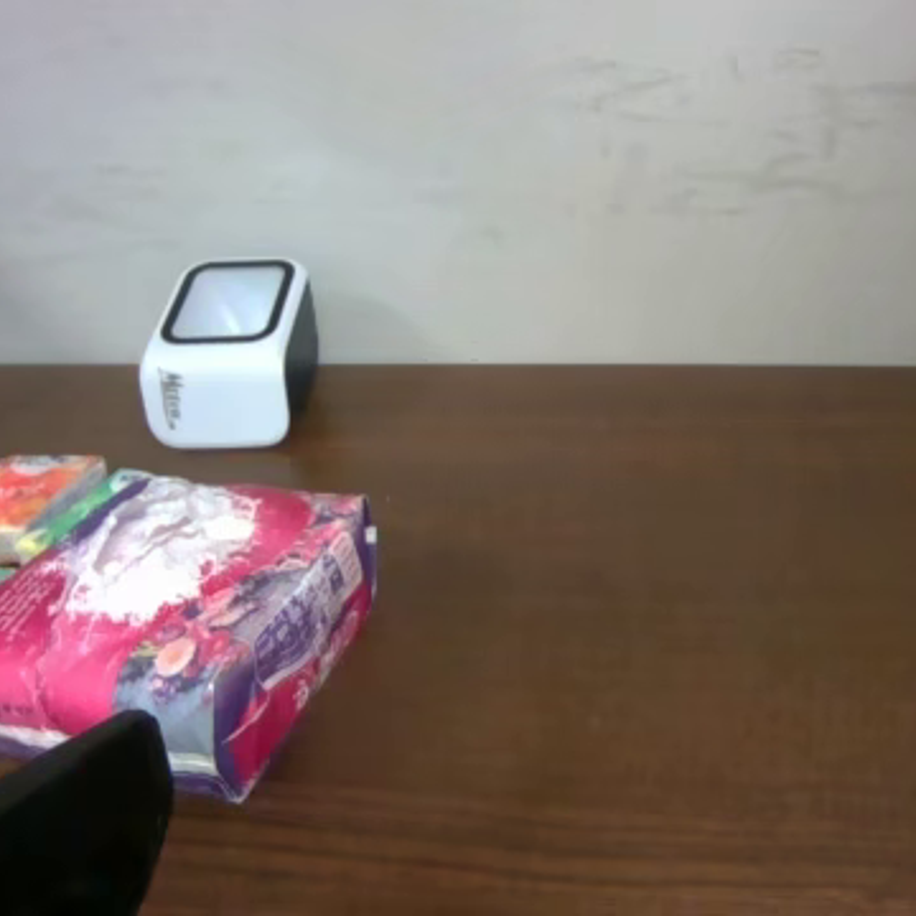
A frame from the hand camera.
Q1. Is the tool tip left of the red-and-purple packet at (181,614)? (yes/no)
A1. no

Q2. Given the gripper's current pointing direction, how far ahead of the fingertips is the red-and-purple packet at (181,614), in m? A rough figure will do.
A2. 0.17 m

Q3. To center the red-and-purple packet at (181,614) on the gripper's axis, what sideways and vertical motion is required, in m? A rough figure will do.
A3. 0.14 m to the left, 0.10 m down

